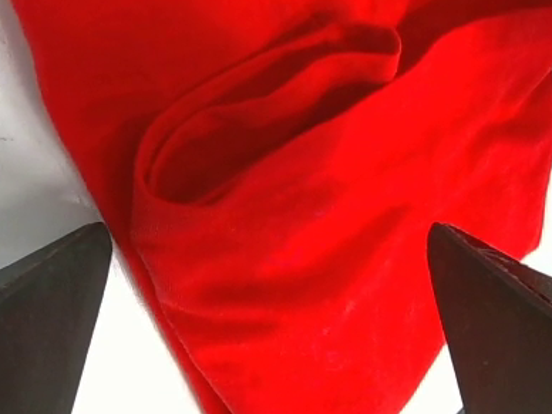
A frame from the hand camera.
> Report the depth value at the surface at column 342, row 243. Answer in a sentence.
The image puts the surface at column 342, row 243 at a depth of 185 millimeters.
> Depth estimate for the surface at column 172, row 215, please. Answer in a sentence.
From the look of it, the surface at column 172, row 215 is 135 millimeters from the camera.
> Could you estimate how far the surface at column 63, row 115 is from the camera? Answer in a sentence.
In camera coordinates, the surface at column 63, row 115 has a depth of 124 millimeters.
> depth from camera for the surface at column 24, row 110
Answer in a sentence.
The z-distance from the camera to the surface at column 24, row 110 is 126 millimeters.
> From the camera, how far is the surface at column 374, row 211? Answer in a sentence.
The z-distance from the camera to the surface at column 374, row 211 is 192 millimeters.
